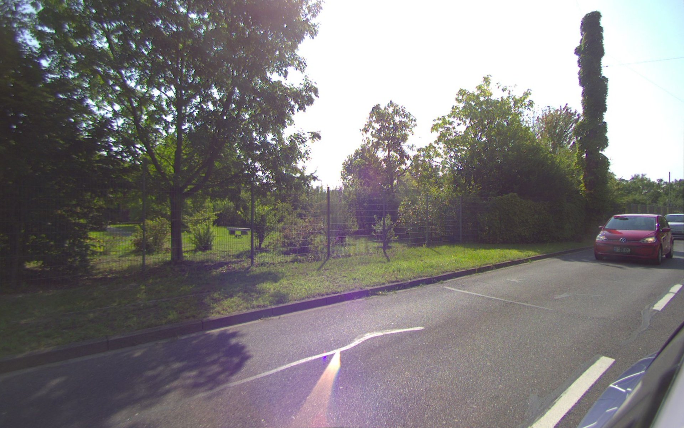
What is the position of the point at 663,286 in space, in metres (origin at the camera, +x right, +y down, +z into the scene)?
(6.52, 1.47, 7.07)

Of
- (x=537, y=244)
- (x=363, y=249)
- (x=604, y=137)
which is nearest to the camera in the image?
(x=363, y=249)

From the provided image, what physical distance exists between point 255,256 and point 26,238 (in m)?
5.27

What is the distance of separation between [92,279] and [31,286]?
116cm

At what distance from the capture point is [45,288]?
6.44 metres

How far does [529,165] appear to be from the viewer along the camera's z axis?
55.3 feet

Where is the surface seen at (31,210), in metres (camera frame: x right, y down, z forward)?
(-5.67, 0.02, 6.54)

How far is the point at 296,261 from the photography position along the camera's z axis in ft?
30.9

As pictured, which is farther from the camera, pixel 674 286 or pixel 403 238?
pixel 403 238

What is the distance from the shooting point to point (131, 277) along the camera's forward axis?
25.0 feet

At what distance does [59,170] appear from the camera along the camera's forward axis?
22.7ft

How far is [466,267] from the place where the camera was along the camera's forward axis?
8794 mm

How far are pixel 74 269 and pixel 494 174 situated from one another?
1831 centimetres

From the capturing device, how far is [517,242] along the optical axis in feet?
51.1

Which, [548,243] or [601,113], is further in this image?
[601,113]

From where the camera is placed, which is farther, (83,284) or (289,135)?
(289,135)

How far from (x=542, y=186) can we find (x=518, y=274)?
34.9ft

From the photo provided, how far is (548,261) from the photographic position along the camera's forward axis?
34.6ft

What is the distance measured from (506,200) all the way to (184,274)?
13757 mm

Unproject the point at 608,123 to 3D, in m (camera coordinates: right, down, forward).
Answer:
(13.73, -4.18, 17.90)

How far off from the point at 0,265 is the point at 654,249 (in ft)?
51.9

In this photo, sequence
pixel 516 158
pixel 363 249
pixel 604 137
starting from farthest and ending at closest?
pixel 604 137 > pixel 516 158 > pixel 363 249

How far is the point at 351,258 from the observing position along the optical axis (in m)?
10.3
